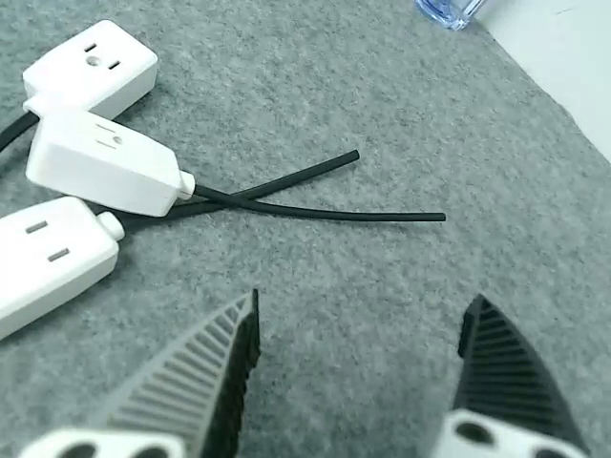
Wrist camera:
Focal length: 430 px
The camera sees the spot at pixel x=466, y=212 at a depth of 0.222 meters.
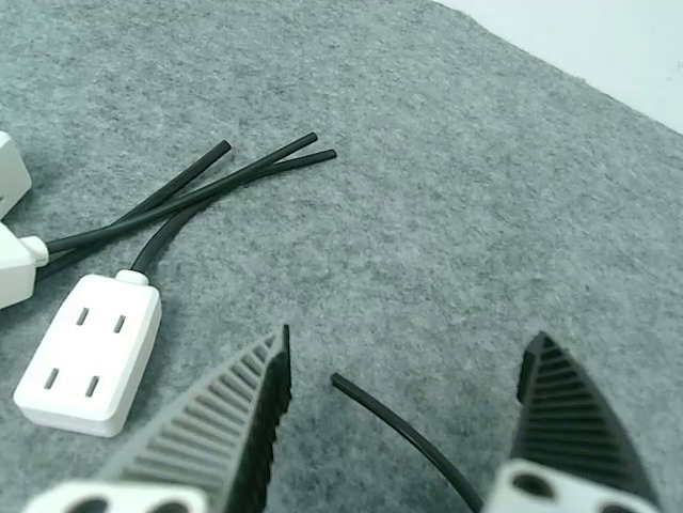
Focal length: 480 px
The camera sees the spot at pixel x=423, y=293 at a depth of 0.195 meters.
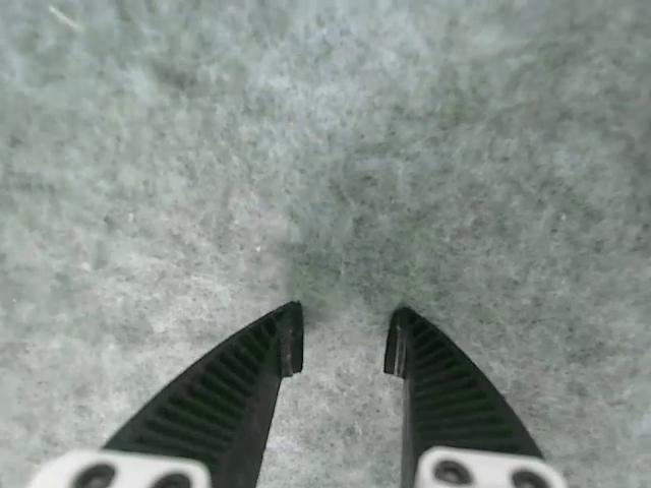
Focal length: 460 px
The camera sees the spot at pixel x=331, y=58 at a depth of 0.130 meters.
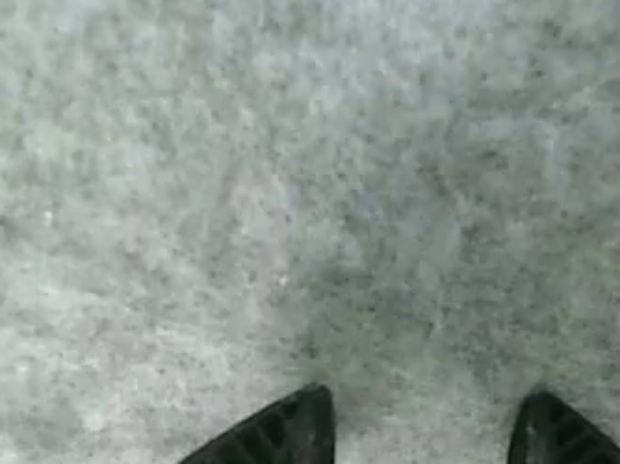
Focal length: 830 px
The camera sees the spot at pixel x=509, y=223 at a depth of 0.141 meters.
